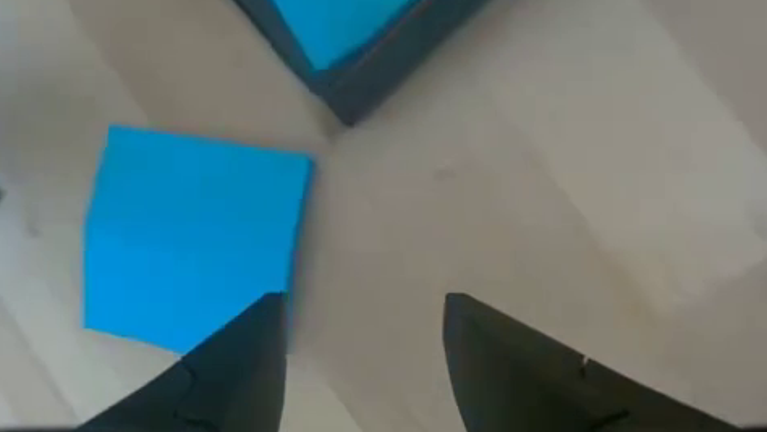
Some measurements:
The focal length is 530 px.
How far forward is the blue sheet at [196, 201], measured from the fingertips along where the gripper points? about 72 mm
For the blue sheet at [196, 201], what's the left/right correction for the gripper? 54 mm to the left
